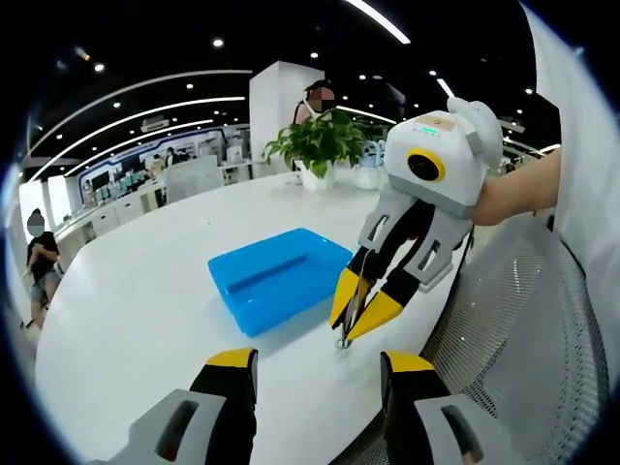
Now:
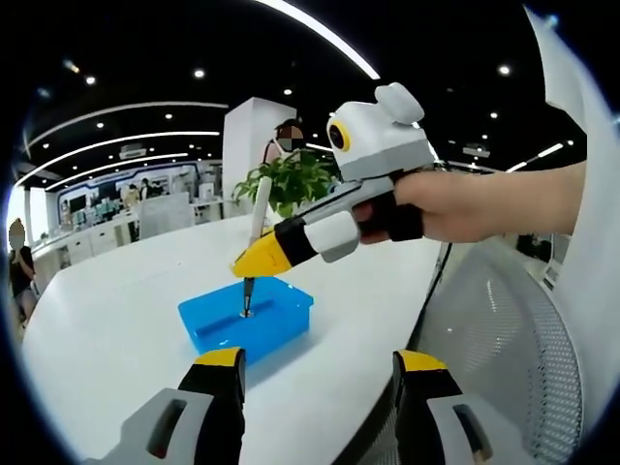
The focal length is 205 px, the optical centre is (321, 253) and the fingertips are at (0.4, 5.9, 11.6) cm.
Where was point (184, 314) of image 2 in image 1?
[214, 270]
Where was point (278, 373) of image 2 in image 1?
[309, 333]
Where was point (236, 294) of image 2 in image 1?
[269, 249]
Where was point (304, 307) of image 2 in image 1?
[340, 261]
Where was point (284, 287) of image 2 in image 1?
[318, 241]
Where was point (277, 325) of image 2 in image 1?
[311, 281]
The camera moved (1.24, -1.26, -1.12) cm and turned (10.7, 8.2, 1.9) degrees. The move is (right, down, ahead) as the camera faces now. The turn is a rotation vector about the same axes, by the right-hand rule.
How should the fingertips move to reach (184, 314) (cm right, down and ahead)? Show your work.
Same point in image 1: (214, 270)
Lens distortion: too large to triangulate
Depth by eye ≈ 23.5 cm
Right of the camera ≈ -19.5 cm
Down from the camera ≈ 8.7 cm
From the fingertips = (right, down, depth) − fingertips = (-19.5, 8.7, 23.5) − (0.4, 5.9, 11.6) = (-19.9, 2.8, 11.9) cm
Would the fingertips close on that exact spot? no
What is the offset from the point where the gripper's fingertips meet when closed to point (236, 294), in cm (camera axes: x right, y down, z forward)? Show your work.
Same point in image 1: (269, 249)
Lens distortion: small
Corrected for the turn = (269, 249) rotated by (-10.7, -8.2, -1.9) degrees = (236, 291)
Shift in y = 291 − 294 = -3 px, too small to triangulate
Depth by eye ≈ 31.0 cm
Right of the camera ≈ -13.8 cm
Down from the camera ≈ 6.9 cm
From the fingertips = (right, down, depth) − fingertips = (-13.8, 6.9, 31.0) − (0.4, 5.9, 11.6) = (-14.2, 1.0, 19.4) cm
Would the fingertips close on that exact spot? no
